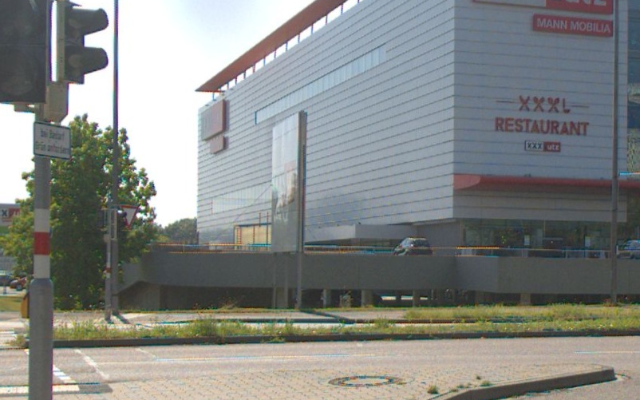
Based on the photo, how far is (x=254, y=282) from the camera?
50290 millimetres

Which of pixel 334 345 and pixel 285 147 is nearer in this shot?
pixel 334 345

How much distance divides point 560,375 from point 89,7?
6.58 meters

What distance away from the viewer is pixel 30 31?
8.91 metres

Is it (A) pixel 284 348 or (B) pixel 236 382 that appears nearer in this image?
(B) pixel 236 382

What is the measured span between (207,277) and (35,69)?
4259 cm

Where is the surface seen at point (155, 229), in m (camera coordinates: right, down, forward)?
(-6.84, 1.19, 54.84)

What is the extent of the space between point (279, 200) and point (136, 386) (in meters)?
31.2

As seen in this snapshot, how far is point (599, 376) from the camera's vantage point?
46.1 feet

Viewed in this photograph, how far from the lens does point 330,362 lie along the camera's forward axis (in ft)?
54.7

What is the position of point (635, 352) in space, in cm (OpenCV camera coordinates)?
(454, 210, 1821)

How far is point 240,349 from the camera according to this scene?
19299 millimetres

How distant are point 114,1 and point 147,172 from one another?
51.5ft

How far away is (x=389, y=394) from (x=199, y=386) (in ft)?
6.68

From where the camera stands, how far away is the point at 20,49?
8.75 m

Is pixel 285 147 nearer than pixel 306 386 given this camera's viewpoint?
No

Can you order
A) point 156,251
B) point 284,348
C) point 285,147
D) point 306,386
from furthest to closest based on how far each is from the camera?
point 156,251 > point 285,147 > point 284,348 > point 306,386

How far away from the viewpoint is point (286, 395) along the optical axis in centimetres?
1232

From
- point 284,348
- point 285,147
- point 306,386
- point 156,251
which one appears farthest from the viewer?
point 156,251

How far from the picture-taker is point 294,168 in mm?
42316

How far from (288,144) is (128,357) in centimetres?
2567

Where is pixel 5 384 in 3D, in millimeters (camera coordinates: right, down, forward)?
(-3306, 1867, 13987)

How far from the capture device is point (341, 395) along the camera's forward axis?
12247mm
